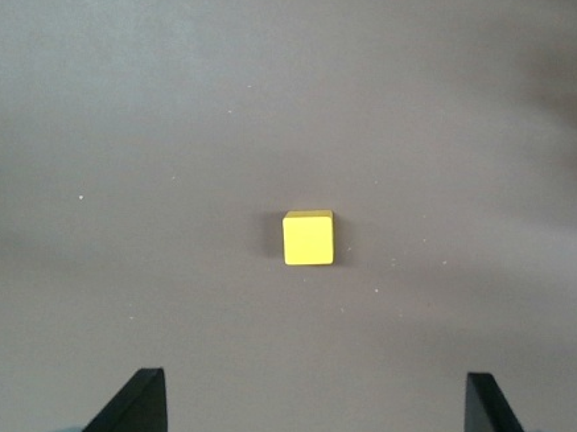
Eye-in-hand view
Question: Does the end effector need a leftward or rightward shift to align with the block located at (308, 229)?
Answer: Left

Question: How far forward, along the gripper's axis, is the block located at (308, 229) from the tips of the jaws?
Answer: 35.9 cm

